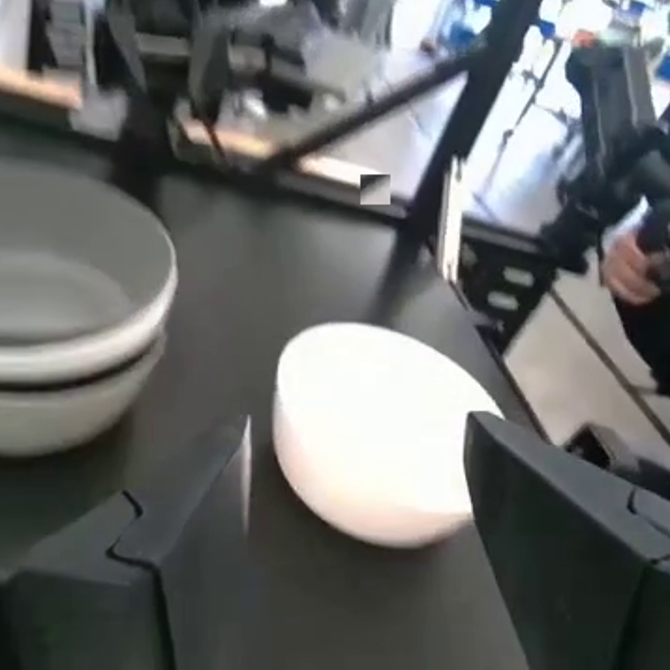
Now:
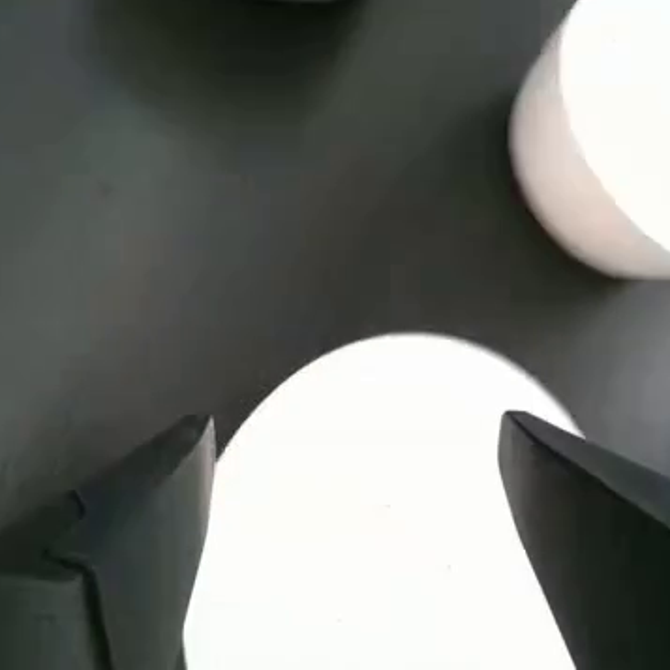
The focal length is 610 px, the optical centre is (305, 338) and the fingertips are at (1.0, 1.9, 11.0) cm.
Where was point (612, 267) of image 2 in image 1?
[403, 538]
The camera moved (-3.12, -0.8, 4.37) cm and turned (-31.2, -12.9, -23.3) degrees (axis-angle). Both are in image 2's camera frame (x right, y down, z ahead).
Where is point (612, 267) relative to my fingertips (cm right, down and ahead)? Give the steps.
In image 1: (403, 538)
Lens distortion: small
Corrected for the turn = (403, 538) rotated by (31.2, 12.9, 23.3) degrees = (522, 258)
Shift in x = 522 - 612 = -90 px
Pixels from centre = 522 - 305 = 217 px
Depth = (focal length * move right - pixels from centre * move ahead) / shift = (610 * (-3.12) - 217 * 4.37) / (-90) = (-1903.2 - 948.29) / (-90) = -2851.49 / (-90) = 31.7 cm
Right of the camera = (x - centre x) * depth / focal length = (612 - 305) * 31.7 / 610 = 16.0 cm
Down from the camera = (y - centre y) * depth / focal length = (267 - 338) * 31.7 / 610 = -3.7 cm
Offset = (right, down, depth) - fingertips = (16.0, -3.7, 31.7) - (1.0, 1.9, 11.0) = (15.0, -5.6, 20.7) cm
If I closed now, would that point be between the fingertips? no
